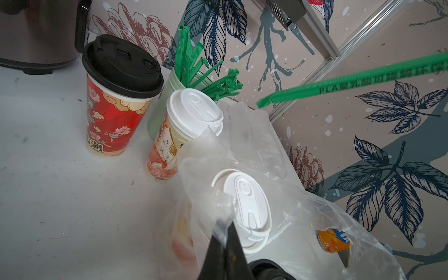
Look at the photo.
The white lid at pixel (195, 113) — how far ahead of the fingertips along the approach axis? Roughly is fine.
14 centimetres.
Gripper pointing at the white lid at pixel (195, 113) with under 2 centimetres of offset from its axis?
No.
